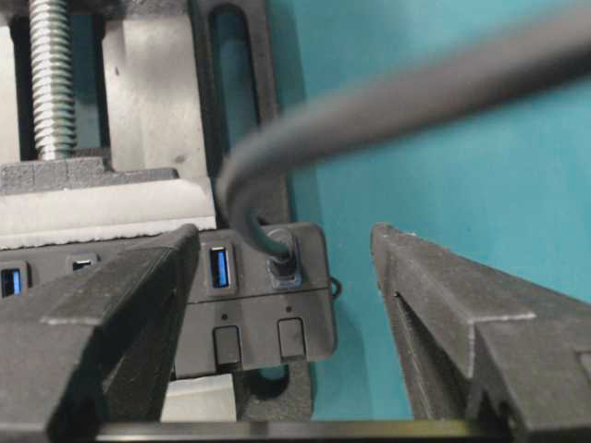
In three-dimensional space, how far apart are the spot at pixel (203, 201) and the spot at pixel (577, 276)? 6.8 in
Check if the spot at pixel (203, 201) is closer to camera than the spot at pixel (43, 309). Nope
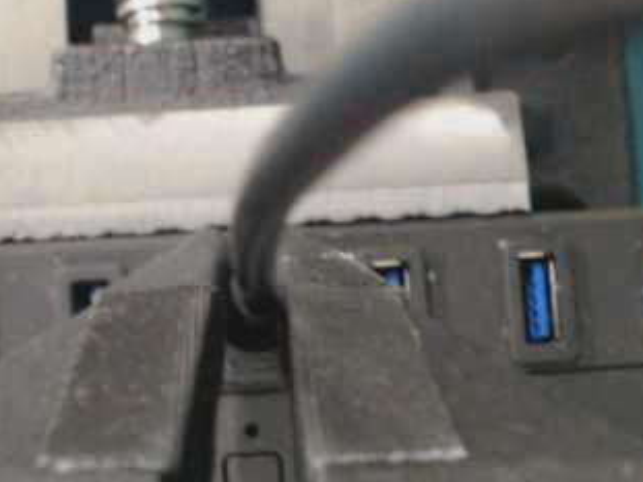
In three-dimensional space, how far apart are the spot at pixel (449, 121) and the spot at pixel (253, 431)? 2.0 in
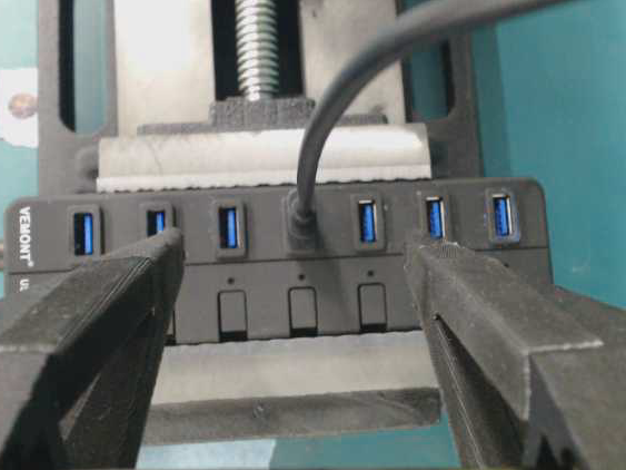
In three-dimensional space, how far apart are the spot at pixel (227, 185) and the spot at pixel (274, 272)? 1.2 in
